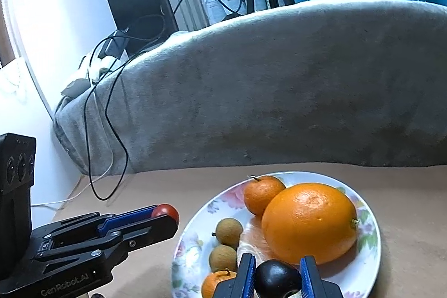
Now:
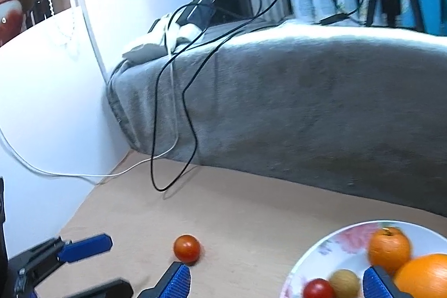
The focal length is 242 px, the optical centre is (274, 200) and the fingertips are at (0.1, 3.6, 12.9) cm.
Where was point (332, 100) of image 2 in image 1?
[204, 87]
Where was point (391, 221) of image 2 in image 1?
[272, 173]
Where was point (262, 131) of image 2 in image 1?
[166, 129]
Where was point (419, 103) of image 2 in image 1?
[268, 65]
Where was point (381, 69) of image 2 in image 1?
[230, 49]
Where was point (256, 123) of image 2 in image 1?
[160, 124]
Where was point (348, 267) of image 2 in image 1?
[230, 217]
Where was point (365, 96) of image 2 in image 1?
[225, 75]
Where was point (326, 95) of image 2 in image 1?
[198, 85]
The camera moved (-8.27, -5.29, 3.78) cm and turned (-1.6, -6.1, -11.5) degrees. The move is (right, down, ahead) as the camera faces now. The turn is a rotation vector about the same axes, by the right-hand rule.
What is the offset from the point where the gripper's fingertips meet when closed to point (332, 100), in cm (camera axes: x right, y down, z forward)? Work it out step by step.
In image 1: (204, 87)
Lens distortion: too large to triangulate
Estimated depth ≈ 21.4 cm
Right of the camera ≈ 5.6 cm
Down from the camera ≈ -9.7 cm
From the fingertips = (right, down, depth) - fingertips = (5.6, -9.7, 21.4) - (0.1, 3.6, 12.9) = (5.5, -13.3, 8.5) cm
Between the fingers? no
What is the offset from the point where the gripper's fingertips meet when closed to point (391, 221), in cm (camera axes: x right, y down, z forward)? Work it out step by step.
In image 1: (272, 173)
Lens distortion: too large to triangulate
Estimated depth ≈ 21.5 cm
Right of the camera ≈ 11.4 cm
Down from the camera ≈ 2.0 cm
From the fingertips = (right, down, depth) - fingertips = (11.4, 2.0, 21.5) - (0.1, 3.6, 12.9) = (11.3, -1.6, 8.6) cm
Between the fingers? no
